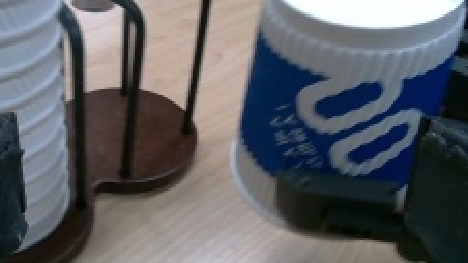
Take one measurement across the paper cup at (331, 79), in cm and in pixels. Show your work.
Physical size ≈ 6.2 cm
Endpoints: (252, 63), (439, 101)
Size in pixels = √((439 - 252)² + (101 - 63)²) = 191 px
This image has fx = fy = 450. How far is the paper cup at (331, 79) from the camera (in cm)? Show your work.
Depth = focal length · physical size / size in pixels = 450 · 6.2 / 191 = 14.6 cm
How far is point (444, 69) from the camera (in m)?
0.142
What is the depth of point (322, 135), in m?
0.150
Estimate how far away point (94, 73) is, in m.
0.405
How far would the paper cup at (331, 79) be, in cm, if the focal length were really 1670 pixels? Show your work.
Depth = focal length · physical size / size in pixels = 1670 · 6.2 / 191 = 54.2 cm
